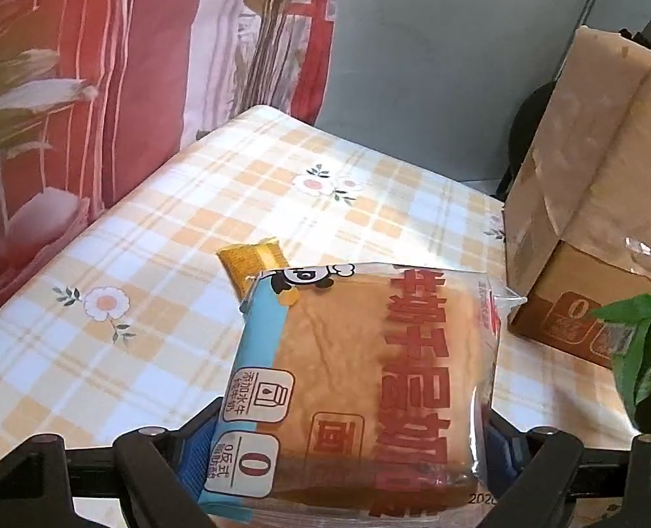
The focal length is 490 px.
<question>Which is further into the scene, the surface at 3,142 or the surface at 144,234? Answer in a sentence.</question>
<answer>The surface at 144,234 is farther.</answer>
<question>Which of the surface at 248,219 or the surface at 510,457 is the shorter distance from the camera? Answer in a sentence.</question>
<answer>The surface at 510,457 is closer.</answer>
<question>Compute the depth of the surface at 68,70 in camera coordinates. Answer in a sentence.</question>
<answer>The depth is 11.3 inches.</answer>
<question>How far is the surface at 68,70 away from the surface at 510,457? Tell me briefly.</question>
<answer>Approximately 13.4 inches.</answer>
